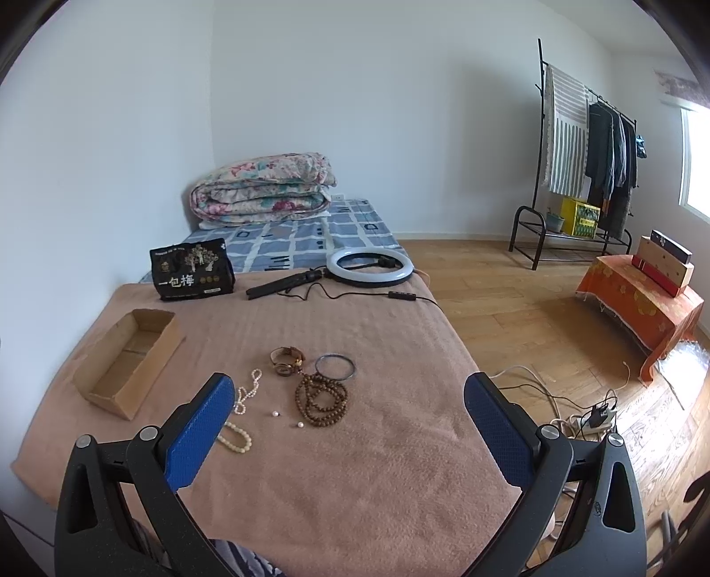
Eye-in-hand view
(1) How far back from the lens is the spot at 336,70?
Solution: About 1.28 metres
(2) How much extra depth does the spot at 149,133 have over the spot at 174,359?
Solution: About 0.29 metres
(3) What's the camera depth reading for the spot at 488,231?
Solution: About 1.93 metres
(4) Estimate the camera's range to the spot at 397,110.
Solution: About 1.45 metres
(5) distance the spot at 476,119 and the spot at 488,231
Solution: About 0.88 metres
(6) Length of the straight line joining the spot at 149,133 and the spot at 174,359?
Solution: About 0.98 metres
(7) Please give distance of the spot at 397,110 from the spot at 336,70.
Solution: About 0.48 metres
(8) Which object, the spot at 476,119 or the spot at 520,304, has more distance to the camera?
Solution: The spot at 476,119
